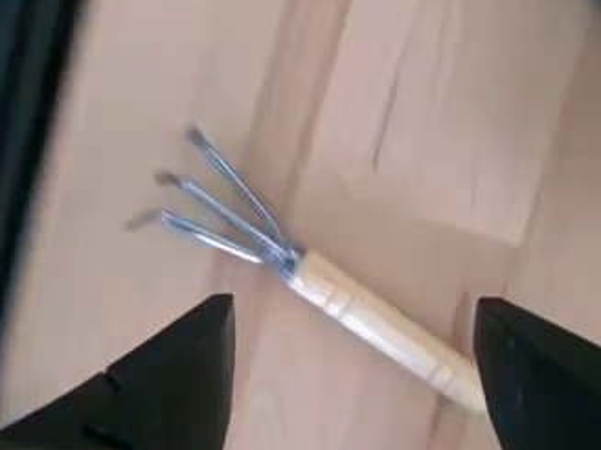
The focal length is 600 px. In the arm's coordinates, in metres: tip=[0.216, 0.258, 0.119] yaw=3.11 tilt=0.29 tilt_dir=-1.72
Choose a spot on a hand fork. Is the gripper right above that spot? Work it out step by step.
Hand fork: pixel (309, 270)
Going straight down, the gripper lands at: (321, 245)
Gap right in the image ≈ -0.005 m
Gap up in the image ≈ -0.008 m
Image right, in the arm's axes = (cos(yaw), sin(yaw)) = (cos(3.11), sin(3.11)) = (-1.000, 0.032)
Image up, in the arm's axes = (-sin(yaw), cos(yaw)) = (-0.032, -1.000)
Move = gap right · image right + gap up · image up = -0.005 · (-1.000, 0.032) + (-0.008) · (-0.032, -1.000) = (0.005, 0.008) m
Goal = tip + move = (0.216, 0.258) + (0.005, 0.008) = (0.221, 0.266) m
Length of the move = √(0.005² + 0.008²) = 0.009 m
Lined up (within 0.02 m)? 0.009 < 0.02, so yes
